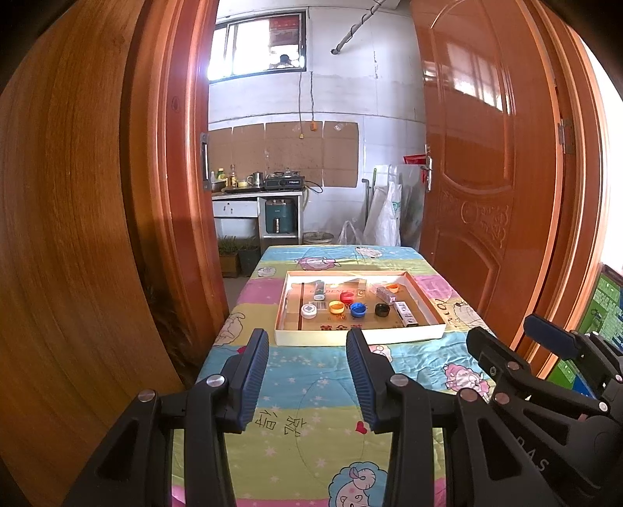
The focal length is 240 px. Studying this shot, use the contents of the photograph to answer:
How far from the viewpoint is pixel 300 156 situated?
2.105 meters

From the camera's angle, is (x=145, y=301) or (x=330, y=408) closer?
(x=145, y=301)

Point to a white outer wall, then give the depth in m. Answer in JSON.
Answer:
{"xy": [386, 336], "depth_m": 0.373}

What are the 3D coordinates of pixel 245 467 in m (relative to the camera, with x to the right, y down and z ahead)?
(-0.070, 0.211, 0.189)

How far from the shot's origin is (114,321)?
0.571 ft

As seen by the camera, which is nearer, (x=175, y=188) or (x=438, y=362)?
(x=175, y=188)

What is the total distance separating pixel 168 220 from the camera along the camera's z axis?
0.275m

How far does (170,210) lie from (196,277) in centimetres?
12.2

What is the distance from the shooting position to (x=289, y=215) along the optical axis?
1946 mm

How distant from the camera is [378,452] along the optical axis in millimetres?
207

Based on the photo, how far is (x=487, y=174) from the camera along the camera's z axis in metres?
0.621

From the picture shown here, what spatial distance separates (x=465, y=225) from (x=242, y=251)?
172.4 cm

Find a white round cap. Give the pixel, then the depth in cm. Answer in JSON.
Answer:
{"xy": [308, 311], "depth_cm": 44.5}

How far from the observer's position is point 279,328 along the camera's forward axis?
41.1 cm

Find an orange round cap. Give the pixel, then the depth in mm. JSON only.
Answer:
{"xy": [336, 307], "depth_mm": 471}

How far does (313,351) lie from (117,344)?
284mm

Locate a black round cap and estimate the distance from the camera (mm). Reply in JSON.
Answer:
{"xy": [382, 309], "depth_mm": 451}

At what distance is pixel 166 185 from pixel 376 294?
46.0 cm

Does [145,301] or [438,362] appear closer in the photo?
[145,301]

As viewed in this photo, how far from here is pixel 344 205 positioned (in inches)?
89.07

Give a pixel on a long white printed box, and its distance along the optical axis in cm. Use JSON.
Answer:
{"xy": [406, 314], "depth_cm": 43.1}

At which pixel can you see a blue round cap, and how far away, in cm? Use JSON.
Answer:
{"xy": [358, 308], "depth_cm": 46.2}

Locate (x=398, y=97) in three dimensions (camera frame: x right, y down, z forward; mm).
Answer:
(889, -1755, 1804)
